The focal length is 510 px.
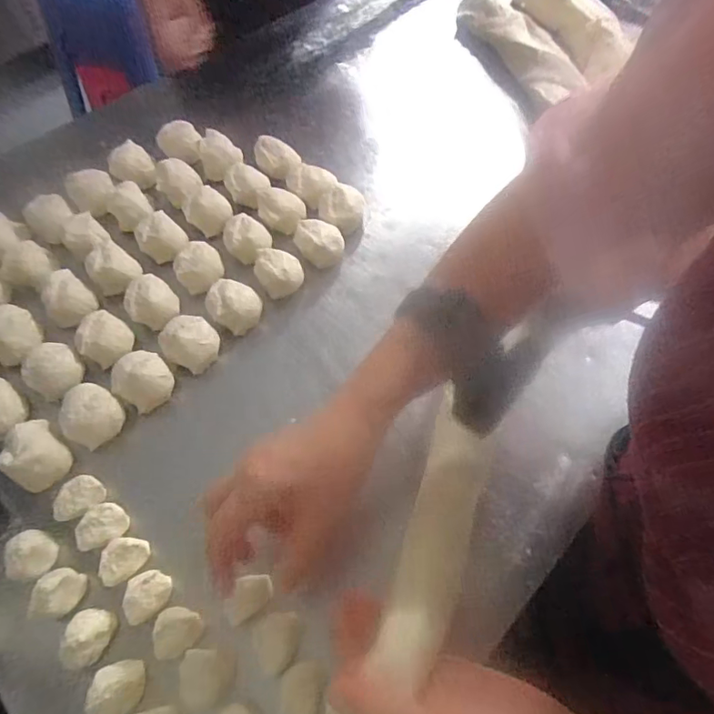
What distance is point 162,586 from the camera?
0.386m

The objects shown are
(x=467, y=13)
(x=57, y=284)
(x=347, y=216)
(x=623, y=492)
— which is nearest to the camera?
(x=623, y=492)

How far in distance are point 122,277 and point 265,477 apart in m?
0.321

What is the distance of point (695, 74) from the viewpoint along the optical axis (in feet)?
0.662

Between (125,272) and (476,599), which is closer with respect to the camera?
(476,599)

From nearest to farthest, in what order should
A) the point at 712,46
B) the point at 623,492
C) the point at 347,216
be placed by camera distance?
the point at 712,46, the point at 623,492, the point at 347,216

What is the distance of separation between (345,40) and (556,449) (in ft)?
2.365

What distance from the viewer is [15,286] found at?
1.771 ft

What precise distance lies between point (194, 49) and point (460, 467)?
61.9cm

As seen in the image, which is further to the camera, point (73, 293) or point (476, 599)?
point (73, 293)

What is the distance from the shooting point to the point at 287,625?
0.376 metres

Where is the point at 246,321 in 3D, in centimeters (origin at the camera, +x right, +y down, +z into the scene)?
(-10.8, -3.5, 50.2)

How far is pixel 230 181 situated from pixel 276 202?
2.34 inches

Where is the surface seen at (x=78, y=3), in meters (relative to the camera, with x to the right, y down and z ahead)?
(-0.763, -0.973, 1.399)

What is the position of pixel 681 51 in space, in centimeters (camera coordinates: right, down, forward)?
(13.1, -12.4, 20.2)

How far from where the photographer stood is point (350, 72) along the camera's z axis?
0.754m

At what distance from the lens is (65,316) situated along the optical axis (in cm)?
51.5

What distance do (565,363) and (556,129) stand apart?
252 millimetres

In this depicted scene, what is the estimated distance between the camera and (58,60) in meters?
1.675

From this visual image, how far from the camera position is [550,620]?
394 mm

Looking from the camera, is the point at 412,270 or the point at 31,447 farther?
the point at 412,270

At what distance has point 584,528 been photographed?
41.1 centimetres

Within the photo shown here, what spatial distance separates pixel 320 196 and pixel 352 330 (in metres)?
0.174
